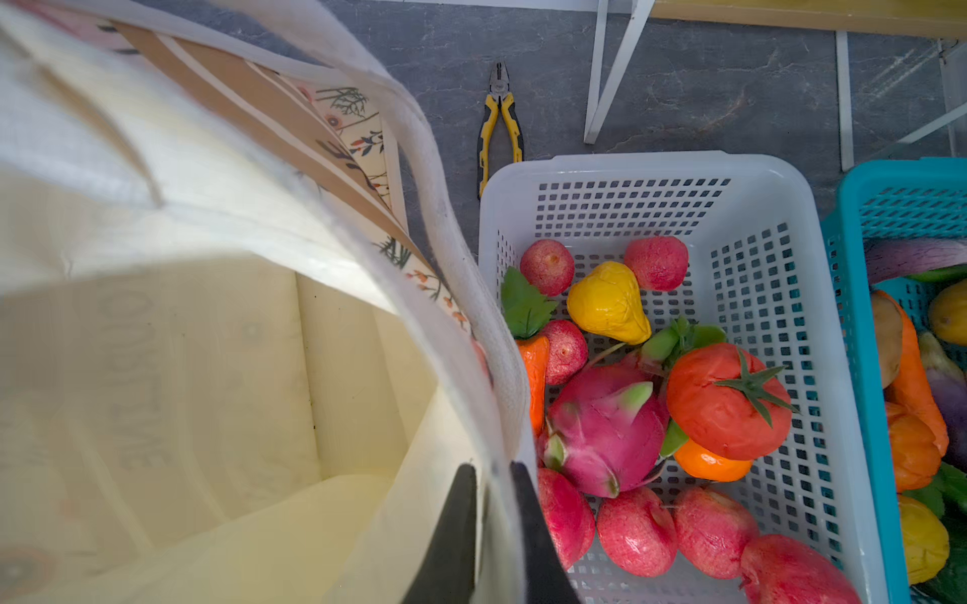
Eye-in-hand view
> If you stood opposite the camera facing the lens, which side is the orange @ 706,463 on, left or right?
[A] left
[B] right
[A]
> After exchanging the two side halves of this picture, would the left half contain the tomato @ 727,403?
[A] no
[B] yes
[B]
